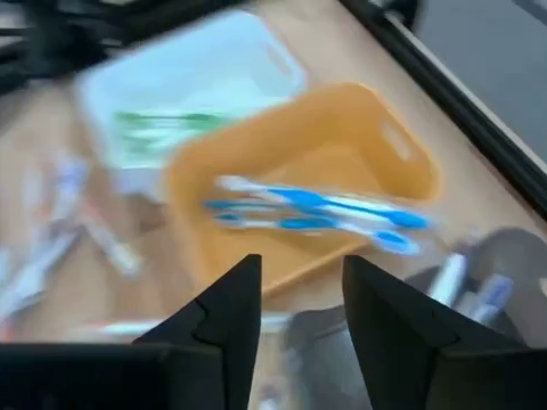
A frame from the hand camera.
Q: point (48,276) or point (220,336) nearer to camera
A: point (220,336)
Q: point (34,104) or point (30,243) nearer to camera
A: point (30,243)
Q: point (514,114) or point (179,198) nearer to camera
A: point (179,198)
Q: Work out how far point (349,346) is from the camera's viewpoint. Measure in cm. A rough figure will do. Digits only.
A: 30
